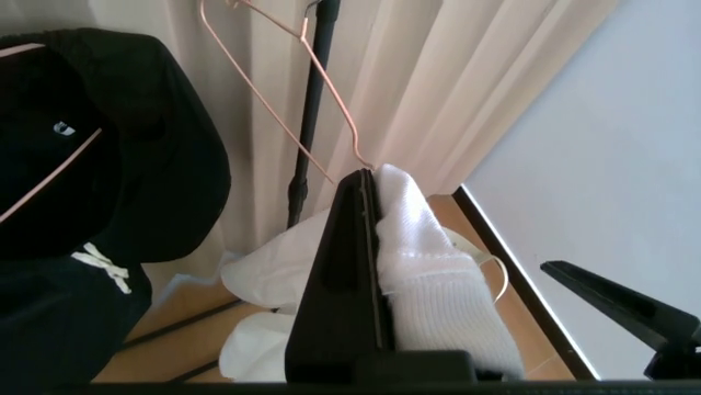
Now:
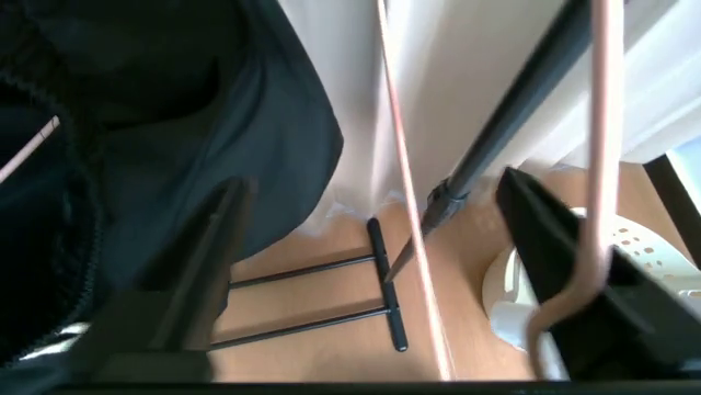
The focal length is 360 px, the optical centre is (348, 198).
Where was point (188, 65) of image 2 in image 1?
[144, 119]
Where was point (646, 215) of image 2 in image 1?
[460, 229]
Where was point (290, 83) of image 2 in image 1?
[196, 135]
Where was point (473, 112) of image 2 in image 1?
[322, 159]
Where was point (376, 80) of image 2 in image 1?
[251, 137]
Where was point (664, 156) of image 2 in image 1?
[461, 188]
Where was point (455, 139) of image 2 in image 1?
[314, 182]
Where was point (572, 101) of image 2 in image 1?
[383, 148]
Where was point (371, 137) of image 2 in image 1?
[252, 181]
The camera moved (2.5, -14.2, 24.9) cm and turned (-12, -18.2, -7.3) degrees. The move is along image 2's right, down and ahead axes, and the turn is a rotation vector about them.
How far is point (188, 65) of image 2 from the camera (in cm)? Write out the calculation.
Same point in image 1: (144, 119)
Lens distortion: small
Corrected for the turn = (144, 119) rotated by (12, 18.2, 7.3) degrees = (282, 31)
Shift in x = 282 - 188 = 94 px
Pixels from centre = 282 - 348 = -66 px
Depth = (focal length * move right - pixels from centre * move ahead) / shift = (360 * 2.5 - (-66) * 24.9) / 94 = (900 - (-1643.4)) / 94 = 2543.4 / 94 = 27.1 cm
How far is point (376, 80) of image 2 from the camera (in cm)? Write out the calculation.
Same point in image 1: (251, 137)
Lens distortion: small
Corrected for the turn = (251, 137) rotated by (12, 18.2, 7.3) degrees = (379, 53)
Shift in y = 53 - 80 = -27 px
Pixels from centre = 53 - 198 = -145 px
Depth = (focal length * move down - pixels from centre * move ahead) / shift = (360 * (-14.2) - (-145) * 24.9) / (-27) = (-5112 - (-3610.5)) / (-27) = -1501.5 / (-27) = 55.6 cm
